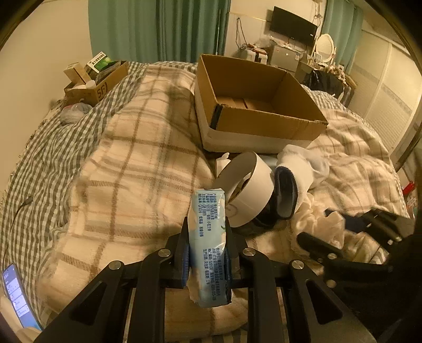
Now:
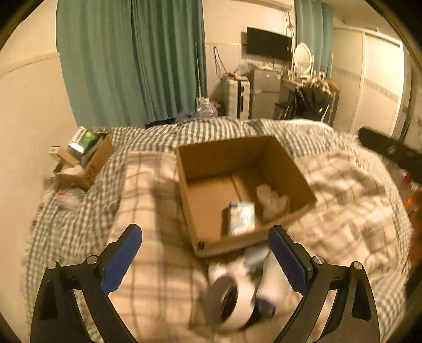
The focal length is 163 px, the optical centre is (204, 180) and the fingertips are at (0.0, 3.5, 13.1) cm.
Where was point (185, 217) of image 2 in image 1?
[197, 115]
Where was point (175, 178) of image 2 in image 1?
[190, 89]
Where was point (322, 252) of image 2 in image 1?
[333, 177]
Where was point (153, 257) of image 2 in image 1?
[157, 136]
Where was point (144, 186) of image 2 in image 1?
[159, 88]
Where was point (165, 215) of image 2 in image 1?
[177, 111]
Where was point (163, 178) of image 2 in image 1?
[179, 86]
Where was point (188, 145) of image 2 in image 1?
[212, 57]
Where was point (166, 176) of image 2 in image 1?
[183, 85]
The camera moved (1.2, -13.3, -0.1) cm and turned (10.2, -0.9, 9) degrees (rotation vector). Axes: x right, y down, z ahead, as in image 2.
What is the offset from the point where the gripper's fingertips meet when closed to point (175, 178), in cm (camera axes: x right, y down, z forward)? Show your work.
Match in image 1: (190, 89)
Lens distortion: too large to triangulate
Estimated depth ≈ 35.9 cm
Right of the camera ≈ -6.6 cm
Down from the camera ≈ -0.5 cm
From the fingertips = (right, down, depth) − fingertips = (-6.6, -0.5, 35.9) − (0.0, 3.5, 13.1) = (-6.6, -4.0, 22.8) cm
Between the fingers? no
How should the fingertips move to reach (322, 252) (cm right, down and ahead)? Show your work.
Match in image 1: (333, 177)
Lens distortion: too large to triangulate
Estimated depth ≈ 21.4 cm
Right of the camera ≈ 21.3 cm
Down from the camera ≈ 12.9 cm
From the fingertips = (right, down, depth) − fingertips = (21.3, 12.9, 21.4) − (0.0, 3.5, 13.1) = (21.3, 9.4, 8.3) cm
Between the fingers? no
